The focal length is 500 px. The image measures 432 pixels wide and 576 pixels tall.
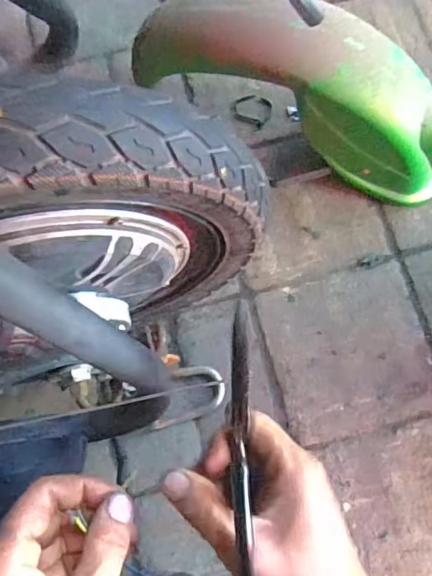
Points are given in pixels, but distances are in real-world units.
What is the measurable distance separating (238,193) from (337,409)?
0.350 metres

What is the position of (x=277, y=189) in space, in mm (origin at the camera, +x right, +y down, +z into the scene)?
(80, -128, 661)

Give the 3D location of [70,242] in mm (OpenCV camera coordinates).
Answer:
(-92, -29, 325)

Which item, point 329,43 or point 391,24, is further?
point 391,24

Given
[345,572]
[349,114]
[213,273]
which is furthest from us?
[349,114]

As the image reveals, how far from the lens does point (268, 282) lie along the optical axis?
63.2 cm

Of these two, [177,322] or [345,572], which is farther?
[177,322]

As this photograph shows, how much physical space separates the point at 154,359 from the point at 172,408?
13.74 inches

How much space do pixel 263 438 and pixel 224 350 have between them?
321 mm

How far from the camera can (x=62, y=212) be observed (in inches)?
12.30

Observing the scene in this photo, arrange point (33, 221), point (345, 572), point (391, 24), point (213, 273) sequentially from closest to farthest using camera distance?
point (345, 572)
point (33, 221)
point (213, 273)
point (391, 24)

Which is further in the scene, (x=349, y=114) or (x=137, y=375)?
(x=349, y=114)

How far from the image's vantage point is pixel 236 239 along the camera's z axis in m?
0.398

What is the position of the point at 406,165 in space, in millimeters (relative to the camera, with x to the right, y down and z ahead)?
(216, -138, 566)

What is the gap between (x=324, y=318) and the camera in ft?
2.029

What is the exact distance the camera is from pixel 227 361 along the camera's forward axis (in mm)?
593

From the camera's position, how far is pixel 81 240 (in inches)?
12.89

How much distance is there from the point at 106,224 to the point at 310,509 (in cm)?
21.1

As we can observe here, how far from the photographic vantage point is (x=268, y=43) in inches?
19.84

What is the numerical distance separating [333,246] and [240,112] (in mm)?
225

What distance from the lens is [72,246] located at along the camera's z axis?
1.074 feet

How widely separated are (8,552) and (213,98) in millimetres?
622

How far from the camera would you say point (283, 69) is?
51.0 cm
